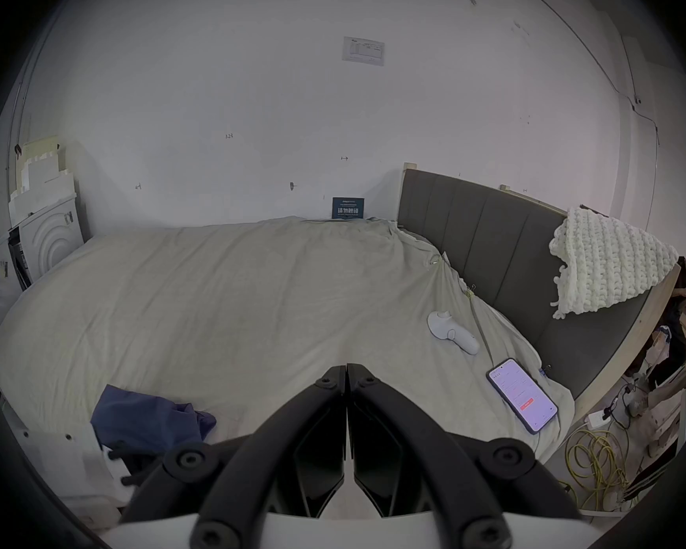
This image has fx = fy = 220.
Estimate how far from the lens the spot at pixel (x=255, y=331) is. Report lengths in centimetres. 43.9 cm
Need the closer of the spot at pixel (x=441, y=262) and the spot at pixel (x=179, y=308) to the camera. the spot at pixel (x=179, y=308)
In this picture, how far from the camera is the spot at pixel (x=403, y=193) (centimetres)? 107.7 cm
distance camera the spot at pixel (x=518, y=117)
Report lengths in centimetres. 100.3 cm
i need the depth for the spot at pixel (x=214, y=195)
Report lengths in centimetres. 104.3 cm
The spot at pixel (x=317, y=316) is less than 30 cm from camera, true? no
